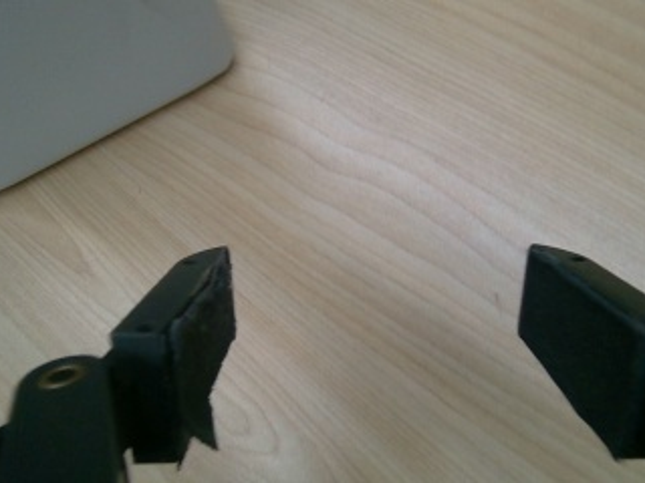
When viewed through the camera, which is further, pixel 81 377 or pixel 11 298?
pixel 11 298

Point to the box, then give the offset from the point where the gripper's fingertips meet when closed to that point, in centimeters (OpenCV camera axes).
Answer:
[55, 81], offset (-12.1, -7.1, 6.9)

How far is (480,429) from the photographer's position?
0.547 feet

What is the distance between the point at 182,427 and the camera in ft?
0.228

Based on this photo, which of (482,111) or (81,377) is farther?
(482,111)

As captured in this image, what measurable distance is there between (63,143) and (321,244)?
0.435 ft

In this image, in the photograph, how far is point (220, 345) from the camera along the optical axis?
9.1 cm

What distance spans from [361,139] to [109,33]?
0.113m

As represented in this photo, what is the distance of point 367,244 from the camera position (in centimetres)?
19.4

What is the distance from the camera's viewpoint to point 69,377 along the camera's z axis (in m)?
0.067

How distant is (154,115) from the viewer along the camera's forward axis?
0.228 m

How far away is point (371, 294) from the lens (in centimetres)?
18.7

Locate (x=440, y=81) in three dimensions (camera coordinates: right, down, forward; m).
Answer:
(0.058, -0.078, 0.212)

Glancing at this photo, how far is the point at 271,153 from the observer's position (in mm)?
213

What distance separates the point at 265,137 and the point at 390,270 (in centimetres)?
9.0

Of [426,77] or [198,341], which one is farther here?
[426,77]

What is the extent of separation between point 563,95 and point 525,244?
77 mm

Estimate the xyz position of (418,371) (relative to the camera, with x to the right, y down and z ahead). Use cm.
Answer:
(3.9, 5.3, 17.6)
